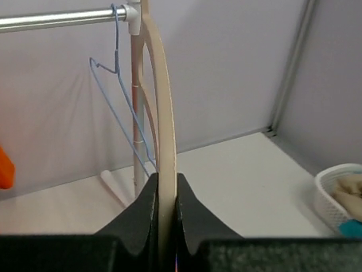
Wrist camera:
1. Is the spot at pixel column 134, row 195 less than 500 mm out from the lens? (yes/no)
No.
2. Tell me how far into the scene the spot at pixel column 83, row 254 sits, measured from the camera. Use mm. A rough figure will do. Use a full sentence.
The estimated depth of the spot at pixel column 83, row 254 from the camera is 33 mm.
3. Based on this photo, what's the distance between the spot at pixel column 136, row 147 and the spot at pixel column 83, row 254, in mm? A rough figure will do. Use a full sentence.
The estimated distance from the spot at pixel column 83, row 254 to the spot at pixel column 136, row 147 is 602 mm.
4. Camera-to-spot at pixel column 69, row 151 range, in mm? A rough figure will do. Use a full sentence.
The range from the camera to the spot at pixel column 69, row 151 is 820 mm.
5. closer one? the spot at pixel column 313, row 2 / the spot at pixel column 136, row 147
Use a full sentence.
Between the spot at pixel column 313, row 2 and the spot at pixel column 136, row 147, the lens is nearest to the spot at pixel column 136, row 147.
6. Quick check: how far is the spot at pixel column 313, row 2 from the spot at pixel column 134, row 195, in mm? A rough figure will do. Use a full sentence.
The distance separating the spot at pixel column 313, row 2 and the spot at pixel column 134, row 195 is roughly 778 mm.
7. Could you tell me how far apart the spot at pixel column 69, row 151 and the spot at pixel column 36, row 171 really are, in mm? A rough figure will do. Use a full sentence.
Measured in 3D, the distance from the spot at pixel column 69, row 151 to the spot at pixel column 36, row 171 is 100 mm.
